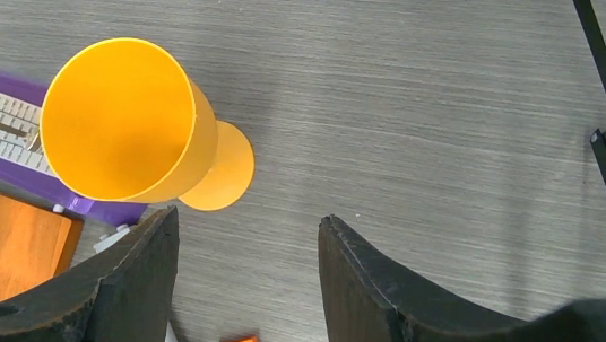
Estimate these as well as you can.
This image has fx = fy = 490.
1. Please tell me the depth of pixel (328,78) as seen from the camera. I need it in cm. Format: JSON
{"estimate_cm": 40}
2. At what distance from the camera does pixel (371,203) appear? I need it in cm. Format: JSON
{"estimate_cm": 38}
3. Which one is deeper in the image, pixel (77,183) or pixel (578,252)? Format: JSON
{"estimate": "pixel (578,252)"}
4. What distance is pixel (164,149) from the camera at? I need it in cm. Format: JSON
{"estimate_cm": 33}
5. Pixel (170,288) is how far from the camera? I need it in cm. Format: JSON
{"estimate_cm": 13}
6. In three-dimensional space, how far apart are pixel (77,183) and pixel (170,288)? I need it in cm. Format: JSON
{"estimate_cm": 13}
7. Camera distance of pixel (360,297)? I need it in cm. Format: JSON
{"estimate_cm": 9}
